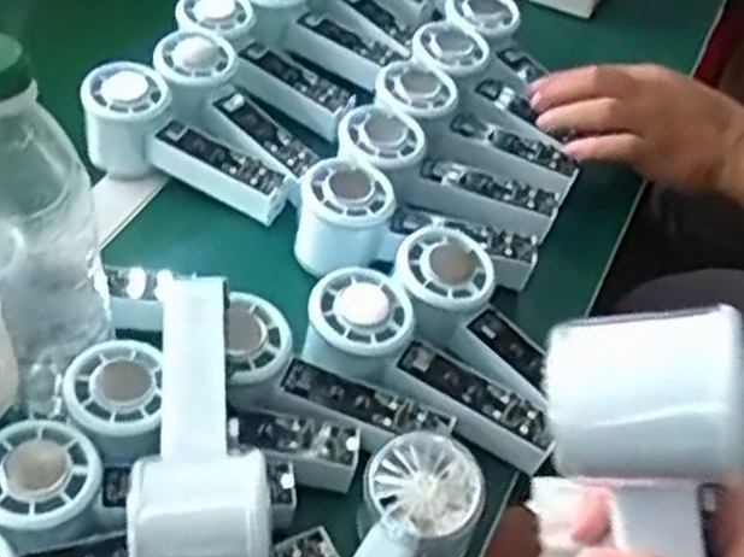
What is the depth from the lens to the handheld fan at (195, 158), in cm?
62.0
